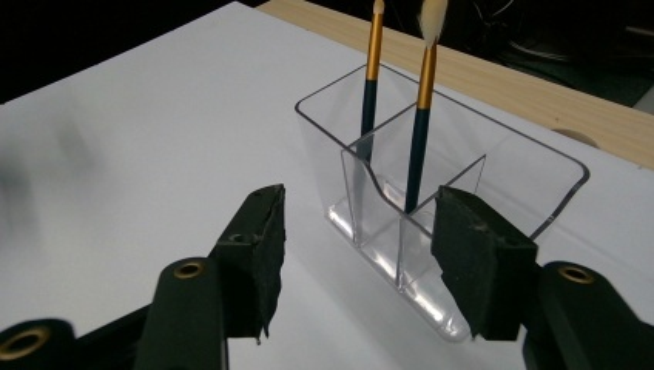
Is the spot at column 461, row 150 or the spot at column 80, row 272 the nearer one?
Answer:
The spot at column 461, row 150.
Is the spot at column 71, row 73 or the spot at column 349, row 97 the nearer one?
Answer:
The spot at column 349, row 97.
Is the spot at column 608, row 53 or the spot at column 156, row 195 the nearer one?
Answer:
The spot at column 156, row 195.
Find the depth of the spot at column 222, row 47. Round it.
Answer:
19 inches.
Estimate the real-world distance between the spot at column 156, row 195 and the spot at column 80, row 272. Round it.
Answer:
3 inches.
